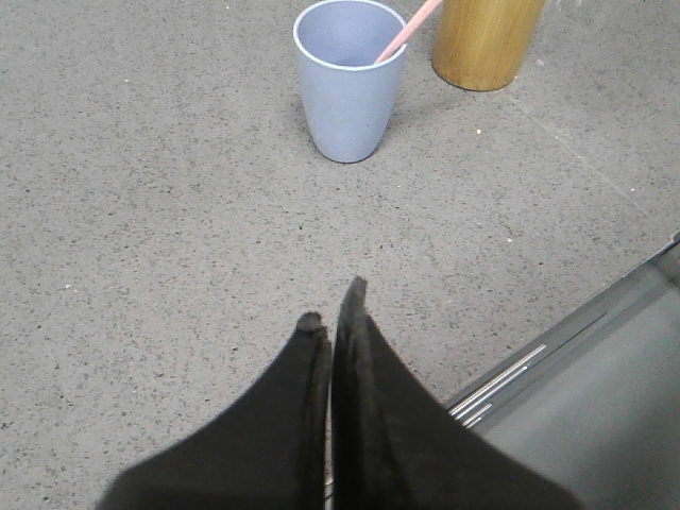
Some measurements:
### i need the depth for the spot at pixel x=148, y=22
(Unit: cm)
53.0

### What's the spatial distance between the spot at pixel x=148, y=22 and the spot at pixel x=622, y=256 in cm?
48.3

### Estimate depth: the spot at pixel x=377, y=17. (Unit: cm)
37.5

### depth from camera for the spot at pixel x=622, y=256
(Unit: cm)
38.5

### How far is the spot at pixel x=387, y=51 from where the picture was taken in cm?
34.8

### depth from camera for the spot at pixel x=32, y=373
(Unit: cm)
32.6

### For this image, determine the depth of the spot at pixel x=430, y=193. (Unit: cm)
41.4

